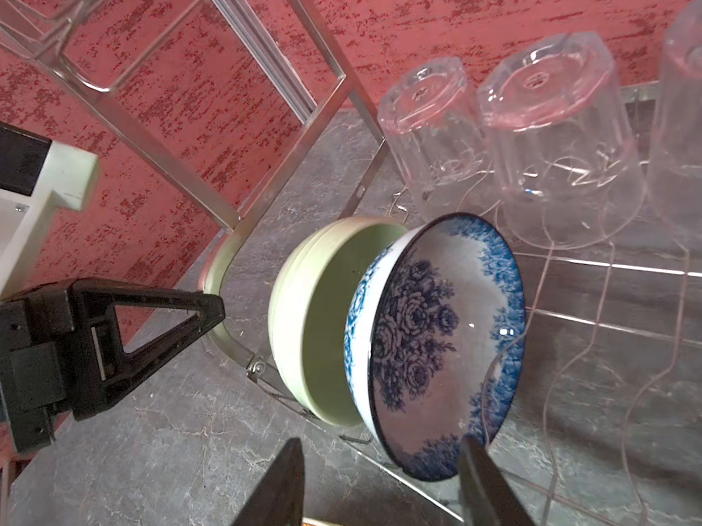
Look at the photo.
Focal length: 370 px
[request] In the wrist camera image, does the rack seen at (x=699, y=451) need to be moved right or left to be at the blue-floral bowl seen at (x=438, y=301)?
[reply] left
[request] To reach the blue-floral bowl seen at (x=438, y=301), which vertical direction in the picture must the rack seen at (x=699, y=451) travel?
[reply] up
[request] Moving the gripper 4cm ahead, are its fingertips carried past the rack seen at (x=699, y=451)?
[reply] no
